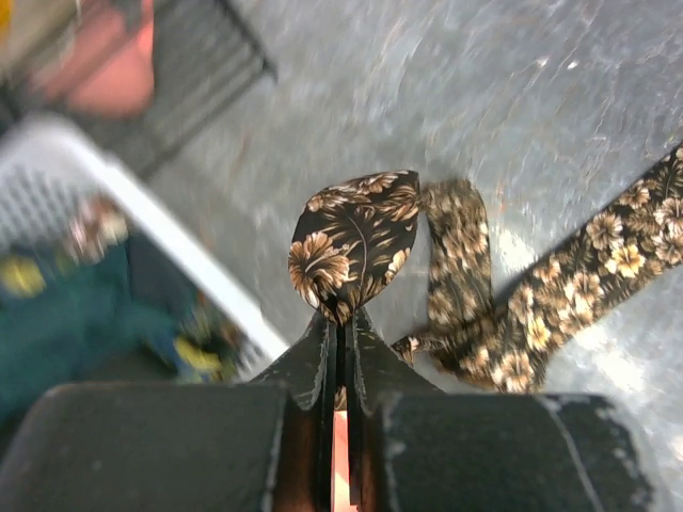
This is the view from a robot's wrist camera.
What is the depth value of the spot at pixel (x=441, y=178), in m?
0.359 meters.
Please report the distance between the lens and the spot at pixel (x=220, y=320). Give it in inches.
That's 12.8 inches.
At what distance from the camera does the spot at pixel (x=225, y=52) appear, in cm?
37.1 centimeters.
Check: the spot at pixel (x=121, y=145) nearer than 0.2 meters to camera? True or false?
False
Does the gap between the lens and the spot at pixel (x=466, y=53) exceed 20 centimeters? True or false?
True
